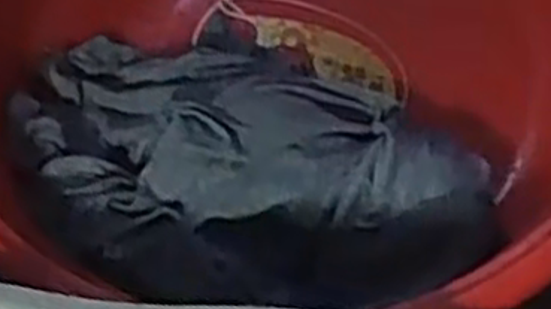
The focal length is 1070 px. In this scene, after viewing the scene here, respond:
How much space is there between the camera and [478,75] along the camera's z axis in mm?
1008

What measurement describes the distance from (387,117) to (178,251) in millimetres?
191

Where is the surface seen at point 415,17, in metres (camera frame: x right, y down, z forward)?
(0.127, -0.125, 0.978)

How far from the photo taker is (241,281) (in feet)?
2.335

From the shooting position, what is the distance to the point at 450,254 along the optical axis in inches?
27.85

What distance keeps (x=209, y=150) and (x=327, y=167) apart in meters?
0.082

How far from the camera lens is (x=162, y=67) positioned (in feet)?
2.706

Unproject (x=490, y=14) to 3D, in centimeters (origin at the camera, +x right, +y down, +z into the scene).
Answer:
(18.9, -12.4, 95.0)

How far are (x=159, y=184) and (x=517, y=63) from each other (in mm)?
403

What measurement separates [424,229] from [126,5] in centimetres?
47.9

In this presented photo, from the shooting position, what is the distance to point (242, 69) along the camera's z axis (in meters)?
0.788

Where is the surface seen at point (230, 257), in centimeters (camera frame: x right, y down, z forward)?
(-3.0, 6.9, 71.0)

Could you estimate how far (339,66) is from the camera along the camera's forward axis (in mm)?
856

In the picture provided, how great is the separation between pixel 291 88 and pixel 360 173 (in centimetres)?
9.5

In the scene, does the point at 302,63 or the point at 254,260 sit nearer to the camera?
the point at 254,260

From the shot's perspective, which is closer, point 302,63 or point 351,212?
point 351,212

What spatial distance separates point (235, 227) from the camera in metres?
0.714

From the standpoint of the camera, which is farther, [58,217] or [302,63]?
[302,63]

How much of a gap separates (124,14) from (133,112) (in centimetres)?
29.1

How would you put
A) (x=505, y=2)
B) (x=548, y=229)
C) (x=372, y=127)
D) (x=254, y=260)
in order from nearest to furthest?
(x=548, y=229) → (x=254, y=260) → (x=372, y=127) → (x=505, y=2)

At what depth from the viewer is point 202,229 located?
28.18 inches

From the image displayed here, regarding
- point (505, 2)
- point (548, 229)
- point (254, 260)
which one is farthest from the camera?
point (505, 2)

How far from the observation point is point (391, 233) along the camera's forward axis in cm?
71.0
